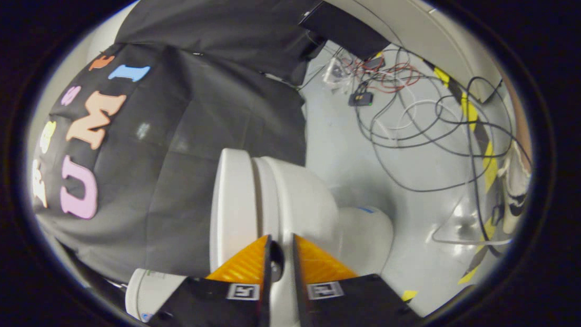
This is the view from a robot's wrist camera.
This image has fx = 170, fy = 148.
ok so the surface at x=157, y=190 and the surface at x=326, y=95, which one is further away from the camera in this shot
surface at x=326, y=95

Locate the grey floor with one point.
x=344, y=148

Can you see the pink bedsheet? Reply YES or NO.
NO

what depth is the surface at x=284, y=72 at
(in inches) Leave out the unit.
40.8

